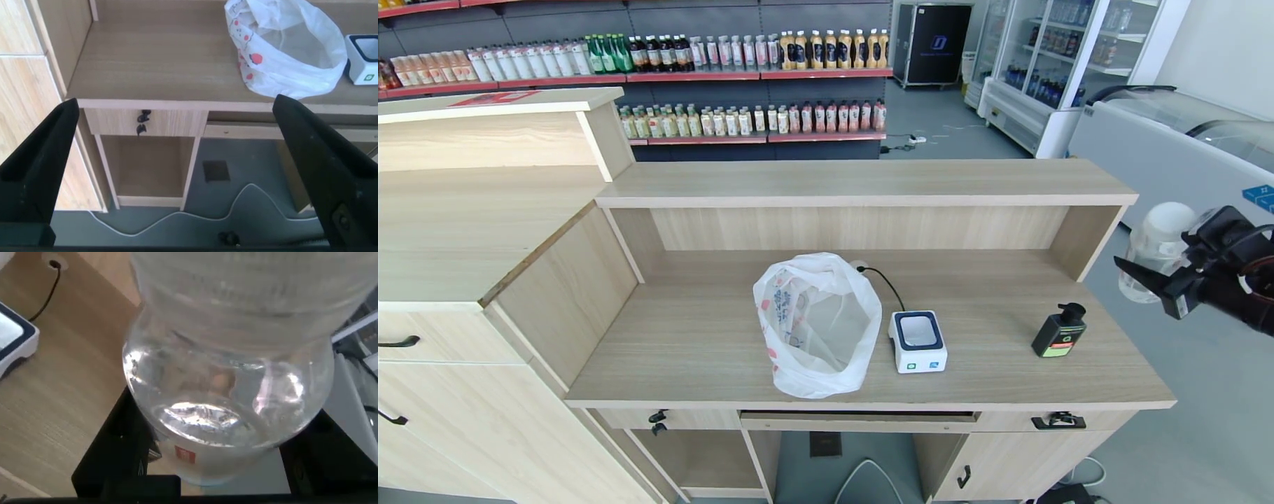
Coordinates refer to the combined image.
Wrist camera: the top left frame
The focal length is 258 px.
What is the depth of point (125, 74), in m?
0.60
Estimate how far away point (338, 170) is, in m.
0.09
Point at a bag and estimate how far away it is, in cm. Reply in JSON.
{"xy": [284, 41], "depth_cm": 68.7}
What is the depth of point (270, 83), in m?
0.54
